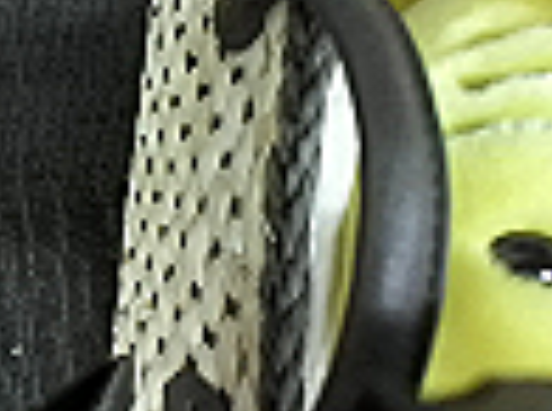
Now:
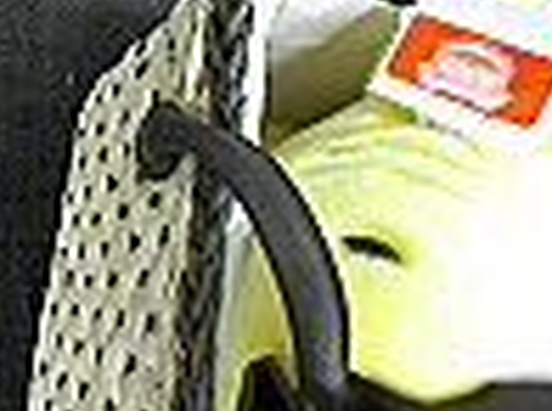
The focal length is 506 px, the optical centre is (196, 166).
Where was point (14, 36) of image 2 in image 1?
out of view
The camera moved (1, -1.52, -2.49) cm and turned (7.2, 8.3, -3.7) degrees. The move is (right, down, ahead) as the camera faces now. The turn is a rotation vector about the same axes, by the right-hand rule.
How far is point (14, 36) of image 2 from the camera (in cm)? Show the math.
Same point in image 1: out of view, so can't triangulate
Estimated depth ~ 29.9 cm
